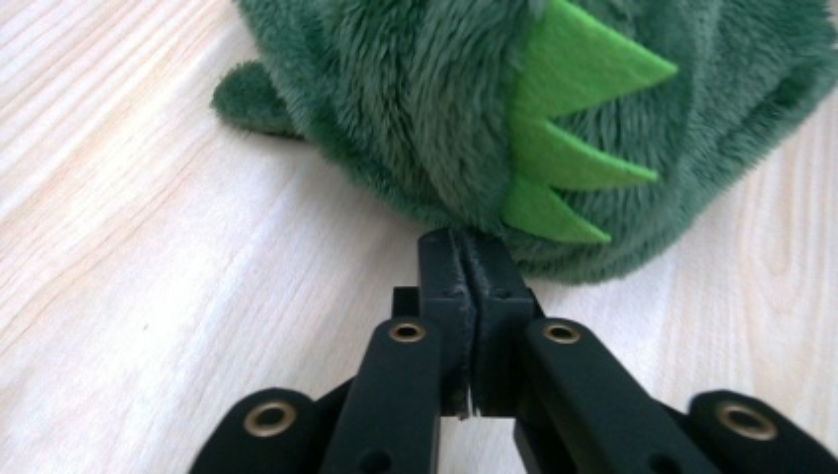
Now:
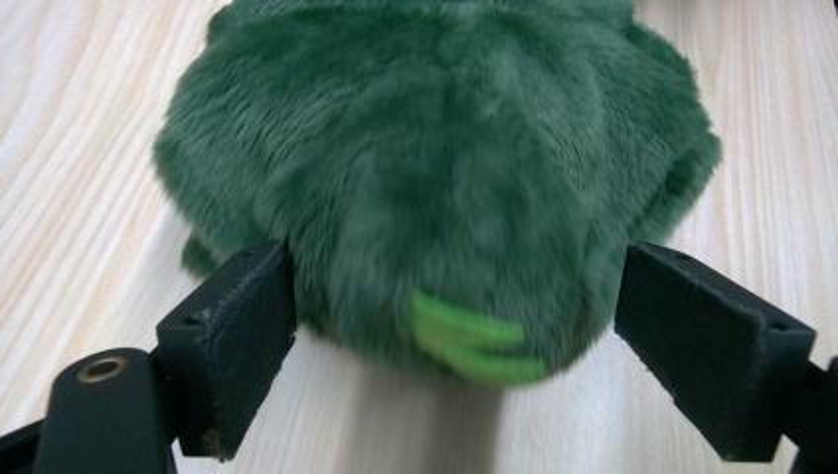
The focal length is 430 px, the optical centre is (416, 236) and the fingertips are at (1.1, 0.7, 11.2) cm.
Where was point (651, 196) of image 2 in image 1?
[754, 106]
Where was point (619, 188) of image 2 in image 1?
[717, 94]
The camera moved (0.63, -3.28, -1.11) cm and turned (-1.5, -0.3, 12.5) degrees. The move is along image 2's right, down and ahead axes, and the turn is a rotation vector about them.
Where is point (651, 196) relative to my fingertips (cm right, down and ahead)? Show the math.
In image 1: (754, 106)
Lens distortion: small
Without the rotation = (754, 106) rotated by (1.5, 0.3, -12.5) degrees = (723, 22)
Shift in y = 22 - 196 = -174 px
Pixels from centre = 22 - 236 = -214 px
Depth = (focal length * move down - pixels from centre * move ahead) / shift = (430 * (-3.28) - (-214) * (-1.11)) / (-174) = (-1410.4 - 237.54) / (-174) = -1647.94 / (-174) = 9.5 cm
Right of the camera = (x - centre x) * depth / focal length = (651 - 416) * 9.5 / 430 = 5.2 cm
Down from the camera = (y - centre y) * depth / focal length = (196 - 236) * 9.5 / 430 = -0.9 cm
Offset = (right, down, depth) - fingertips = (5.2, -0.9, 9.5) - (1.1, 0.7, 11.2) = (4.1, -1.6, -1.7) cm
Would the fingertips close on that exact spot? no
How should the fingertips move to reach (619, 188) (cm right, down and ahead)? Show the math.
In image 1: (717, 94)
Lens distortion: small
Without the rotation = (717, 94) rotated by (1.5, 0.3, -12.5) degrees = (684, 18)
Shift in y = 18 - 188 = -170 px
Pixels from centre = 18 - 236 = -218 px
Depth = (focal length * move down - pixels from centre * move ahead) / shift = (430 * (-3.28) - (-218) * (-1.11)) / (-170) = (-1410.4 - 241.98) / (-170) = -1652.38 / (-170) = 9.7 cm
Right of the camera = (x - centre x) * depth / focal length = (619 - 416) * 9.7 / 430 = 4.6 cm
Down from the camera = (y - centre y) * depth / focal length = (188 - 236) * 9.7 / 430 = -1.1 cm
Offset = (right, down, depth) - fingertips = (4.6, -1.1, 9.7) - (1.1, 0.7, 11.2) = (3.5, -1.8, -1.5) cm
Would the fingertips close on that exact spot? no
